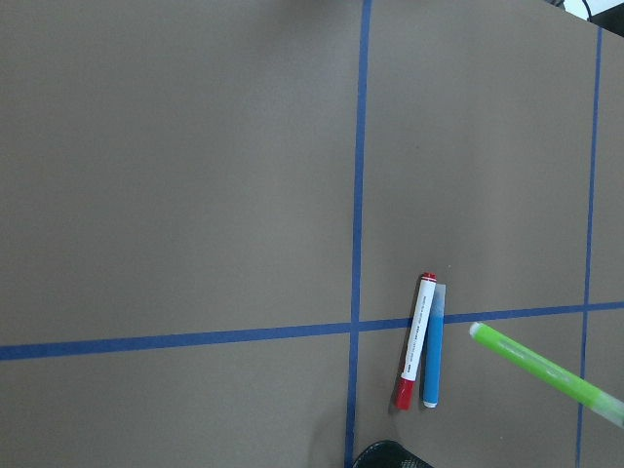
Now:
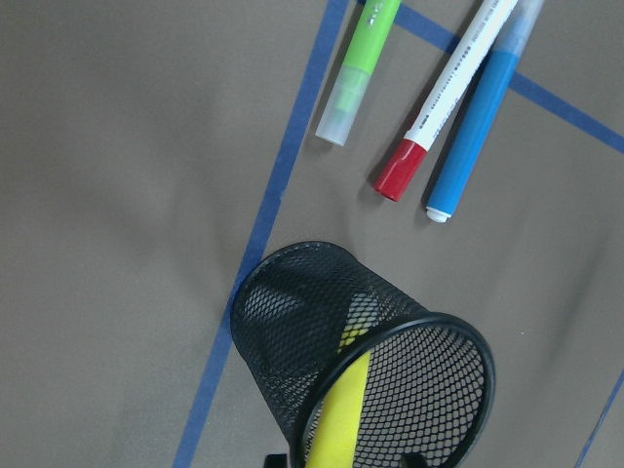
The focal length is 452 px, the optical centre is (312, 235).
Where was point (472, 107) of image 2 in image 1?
[429, 346]
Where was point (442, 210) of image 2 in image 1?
[431, 402]
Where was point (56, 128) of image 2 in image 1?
[259, 448]
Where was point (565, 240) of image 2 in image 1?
[505, 377]
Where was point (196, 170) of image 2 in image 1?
[315, 437]
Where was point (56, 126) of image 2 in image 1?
[258, 447]
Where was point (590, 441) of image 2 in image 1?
out of view
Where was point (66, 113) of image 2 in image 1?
[261, 440]
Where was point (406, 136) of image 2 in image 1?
[402, 376]
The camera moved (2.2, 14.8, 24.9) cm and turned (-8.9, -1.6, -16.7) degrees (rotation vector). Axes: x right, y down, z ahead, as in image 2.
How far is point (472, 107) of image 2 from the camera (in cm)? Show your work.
In image 1: (429, 346)
Lens distortion: small
With the camera's turn undone = (429, 346) rotated by (8.9, 1.6, 16.7) degrees = (413, 305)
Shift in y = 305 - 107 = 198 px
Pixels from centre = 305 - 235 = 70 px
Depth = (focal length * move down - pixels from centre * move ahead) / shift = (452 * 14.8 - 70 * 24.9) / 198 = (6689.6 - 1743) / 198 = 4946.6 / 198 = 25.0 cm
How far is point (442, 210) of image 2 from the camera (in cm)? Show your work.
In image 1: (431, 402)
Lens distortion: small
With the camera's turn undone = (431, 402) rotated by (8.9, 1.6, 16.7) degrees = (397, 355)
Shift in y = 355 - 210 = 145 px
Pixels from centre = 355 - 235 = 120 px
Depth = (focal length * move down - pixels from centre * move ahead) / shift = (452 * 14.8 - 120 * 24.9) / 145 = (6689.6 - 2988) / 145 = 3701.6 / 145 = 25.5 cm
